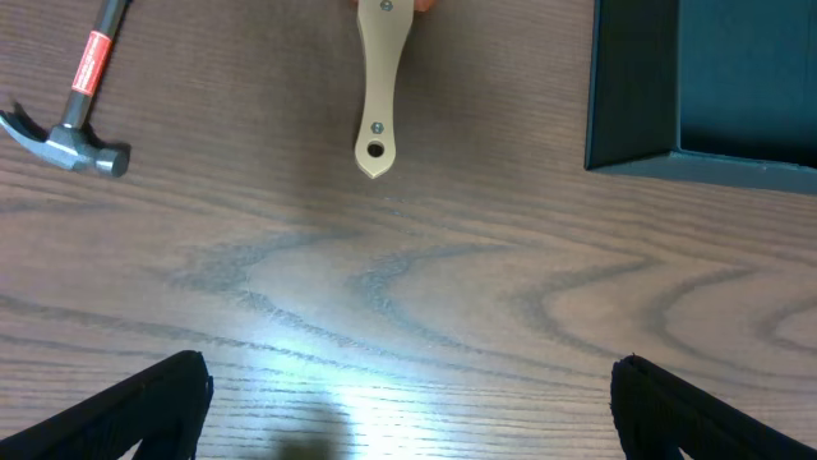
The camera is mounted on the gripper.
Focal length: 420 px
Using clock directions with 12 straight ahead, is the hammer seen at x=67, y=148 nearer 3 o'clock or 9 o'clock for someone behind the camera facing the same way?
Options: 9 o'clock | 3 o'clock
9 o'clock

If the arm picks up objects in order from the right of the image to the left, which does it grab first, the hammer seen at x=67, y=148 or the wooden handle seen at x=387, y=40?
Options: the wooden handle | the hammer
the wooden handle

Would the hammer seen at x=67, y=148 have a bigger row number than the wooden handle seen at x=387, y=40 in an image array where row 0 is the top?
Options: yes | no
yes

